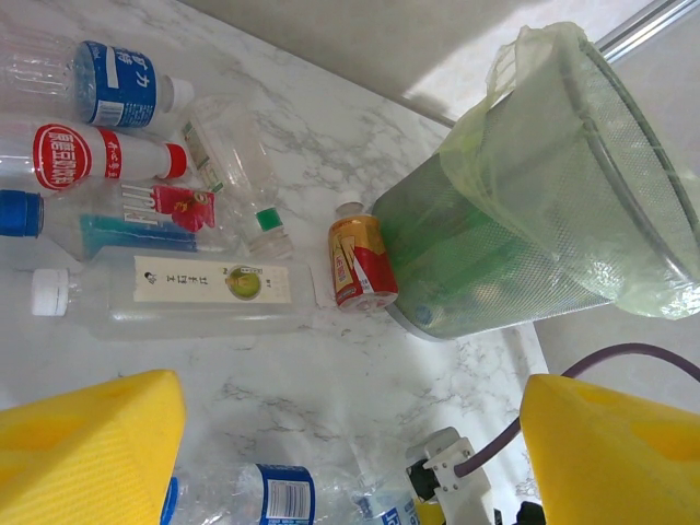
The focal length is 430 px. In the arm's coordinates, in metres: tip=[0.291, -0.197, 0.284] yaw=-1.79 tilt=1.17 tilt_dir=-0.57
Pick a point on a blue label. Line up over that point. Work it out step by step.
Blue label: at (288, 486)
Spot straight below the gripper: (90, 465)
Error right in the picture ≈ 0.120 m
Error up in the picture ≈ -0.008 m
Picture right, in the arm's axes = (cos(yaw), sin(yaw)) = (cos(-1.79), sin(-1.79)) = (-0.217, -0.976)
Picture up, in the arm's axes = (-sin(yaw), cos(yaw)) = (0.976, -0.217)
Move = error right · picture right + error up · picture up = 0.120 · (-0.217, -0.976) + (-0.008) · (0.976, -0.217) = (-0.034, -0.115) m
Goal = tip + move = (0.291, -0.197) + (-0.034, -0.115) = (0.257, -0.312) m
Distance to move = √((-0.034)² + (-0.115)²) = 0.120 m
Lined up already (within 0.02 m)? 0.120 ≥ 0.02, so no
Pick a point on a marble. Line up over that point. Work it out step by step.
Marble: at (346, 391)
Spot straight below the gripper: (90, 465)
Error right in the picture ≈ 0.211 m
Error up in the picture ≈ 0.082 m
Picture right, in the arm's axes = (cos(yaw), sin(yaw)) = (cos(-1.79), sin(-1.79)) = (-0.217, -0.976)
Picture up, in the arm's axes = (-sin(yaw), cos(yaw)) = (0.976, -0.217)
Move = error right · picture right + error up · picture up = 0.211 · (-0.217, -0.976) + 0.082 · (0.976, -0.217) = (0.034, -0.224) m
Goal = tip + move = (0.291, -0.197) + (0.034, -0.224) = (0.325, -0.421) m
Distance to move = √(0.034² + (-0.224)²) = 0.227 m
Lined up already (within 0.02 m)? 0.227 ≥ 0.02, so no
